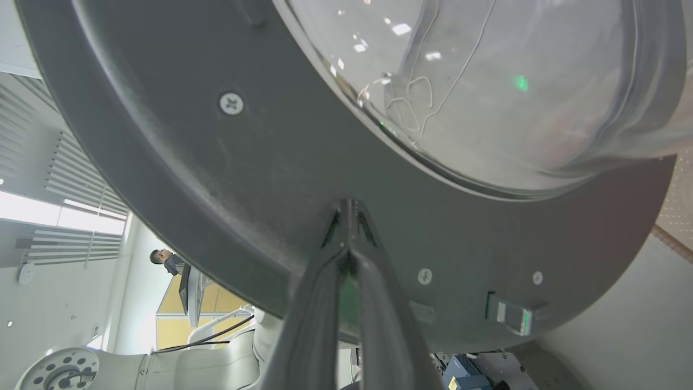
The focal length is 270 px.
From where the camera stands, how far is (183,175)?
0.282 ft

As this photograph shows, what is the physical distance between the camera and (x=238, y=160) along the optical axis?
9.2 cm
